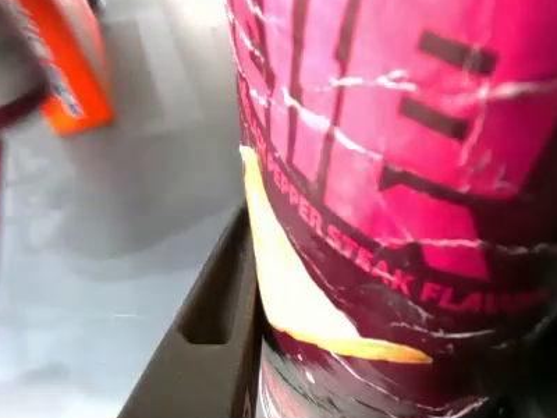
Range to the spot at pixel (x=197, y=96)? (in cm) 35.2 cm.
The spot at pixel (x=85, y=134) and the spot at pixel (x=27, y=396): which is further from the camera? The spot at pixel (x=85, y=134).
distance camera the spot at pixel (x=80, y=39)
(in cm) 30.2 cm.
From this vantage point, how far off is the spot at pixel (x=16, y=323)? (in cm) 23.9 cm.
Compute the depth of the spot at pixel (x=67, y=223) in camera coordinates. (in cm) 28.1 cm.
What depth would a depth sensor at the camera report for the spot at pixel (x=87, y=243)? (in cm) 27.1 cm.
